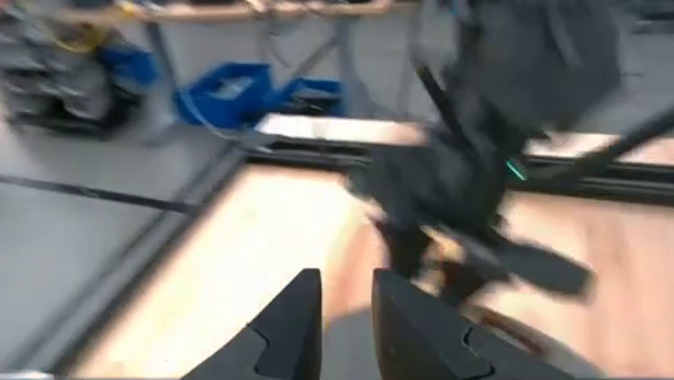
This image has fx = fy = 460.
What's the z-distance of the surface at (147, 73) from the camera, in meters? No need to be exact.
3.5
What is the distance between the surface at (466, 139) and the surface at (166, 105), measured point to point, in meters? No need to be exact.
3.4
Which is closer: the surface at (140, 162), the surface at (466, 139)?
surface at (466, 139)
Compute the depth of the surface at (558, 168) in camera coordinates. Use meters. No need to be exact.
0.7
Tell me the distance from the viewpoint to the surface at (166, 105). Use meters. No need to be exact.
3.4
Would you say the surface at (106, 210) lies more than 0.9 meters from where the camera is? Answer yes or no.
Yes
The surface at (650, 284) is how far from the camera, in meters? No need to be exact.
0.5
